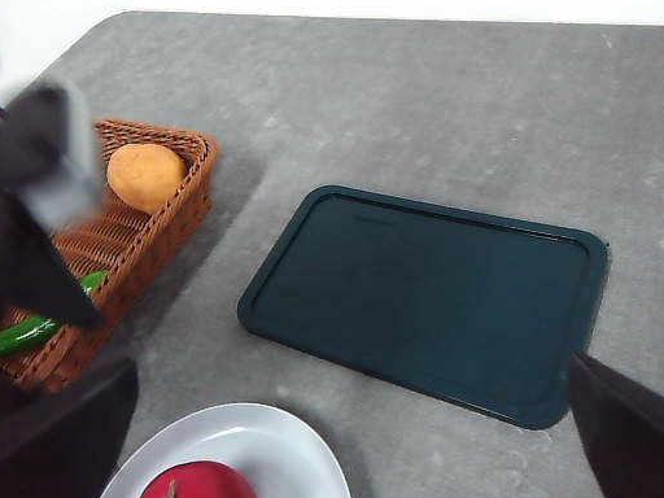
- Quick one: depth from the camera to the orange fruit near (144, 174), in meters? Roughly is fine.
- 0.54 m
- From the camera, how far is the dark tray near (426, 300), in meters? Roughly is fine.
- 0.46 m
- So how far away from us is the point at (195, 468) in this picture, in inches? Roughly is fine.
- 14 in
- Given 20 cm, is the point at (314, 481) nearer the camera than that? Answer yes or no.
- no
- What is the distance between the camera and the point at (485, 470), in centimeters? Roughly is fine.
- 37 cm
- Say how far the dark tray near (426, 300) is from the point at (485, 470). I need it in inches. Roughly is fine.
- 5 in
